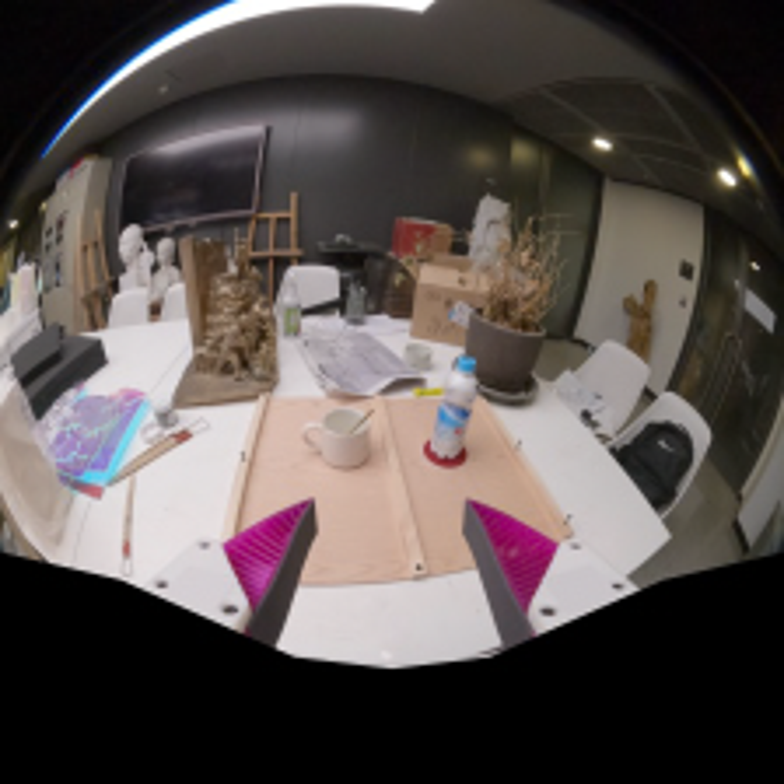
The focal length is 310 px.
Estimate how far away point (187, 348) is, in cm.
88.5
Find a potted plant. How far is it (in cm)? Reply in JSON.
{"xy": [505, 341], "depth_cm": 73.1}
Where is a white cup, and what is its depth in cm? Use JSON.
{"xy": [330, 435], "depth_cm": 50.4}
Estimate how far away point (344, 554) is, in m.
0.390
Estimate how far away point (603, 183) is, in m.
2.616
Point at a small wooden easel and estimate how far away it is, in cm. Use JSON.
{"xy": [292, 215], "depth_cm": 209.2}
